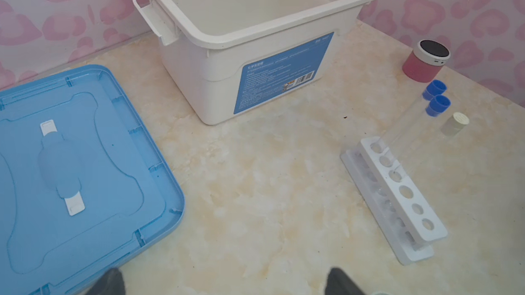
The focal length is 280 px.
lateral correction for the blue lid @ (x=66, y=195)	left 19.9 cm
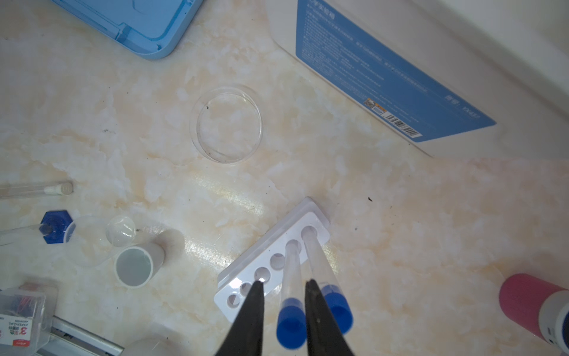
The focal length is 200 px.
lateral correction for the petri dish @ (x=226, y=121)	left 7.2 cm
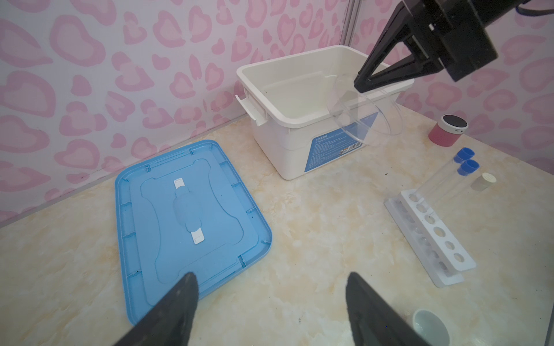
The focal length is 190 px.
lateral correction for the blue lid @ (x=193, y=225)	left 14.5 cm
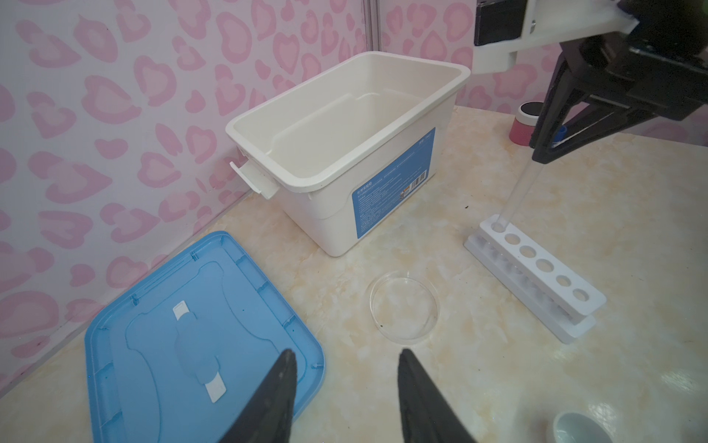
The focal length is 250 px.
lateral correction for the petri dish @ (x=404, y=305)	right 8.5 cm
